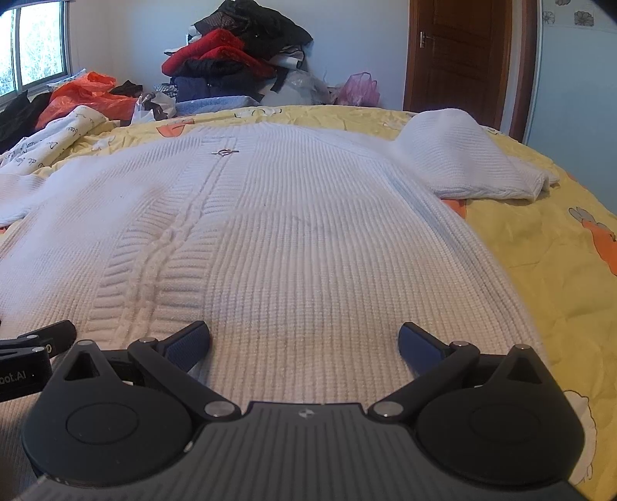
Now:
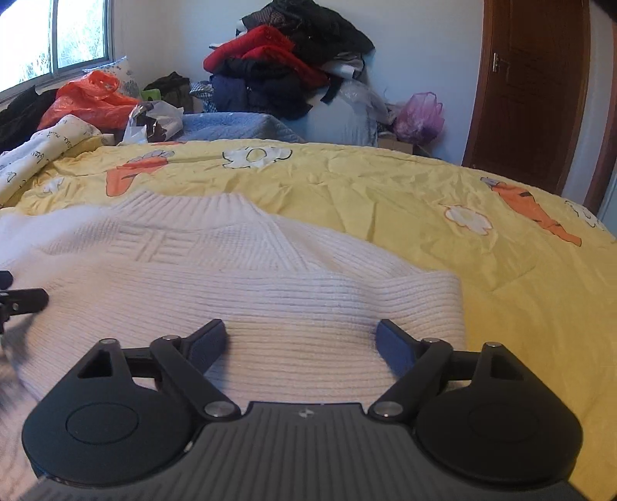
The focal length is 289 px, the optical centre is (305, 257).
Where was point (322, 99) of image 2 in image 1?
[272, 88]
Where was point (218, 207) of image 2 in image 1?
[261, 127]
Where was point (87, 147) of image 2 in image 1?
[104, 128]
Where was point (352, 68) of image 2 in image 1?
[295, 59]
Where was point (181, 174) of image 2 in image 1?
[216, 123]
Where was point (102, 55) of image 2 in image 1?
[61, 70]
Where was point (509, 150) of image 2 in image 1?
hidden
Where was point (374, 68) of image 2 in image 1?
[313, 57]
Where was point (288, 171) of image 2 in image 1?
[287, 116]
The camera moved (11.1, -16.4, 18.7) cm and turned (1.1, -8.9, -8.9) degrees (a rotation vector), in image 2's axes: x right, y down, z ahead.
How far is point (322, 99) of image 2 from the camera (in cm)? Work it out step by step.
Match in image 1: (272, 88)
Lens distortion: too large to triangulate
Estimated depth ≈ 142.8 cm
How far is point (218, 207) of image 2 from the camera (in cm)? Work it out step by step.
Match in image 1: (261, 127)
Lens distortion: too large to triangulate
Estimated depth ≈ 25.9 cm
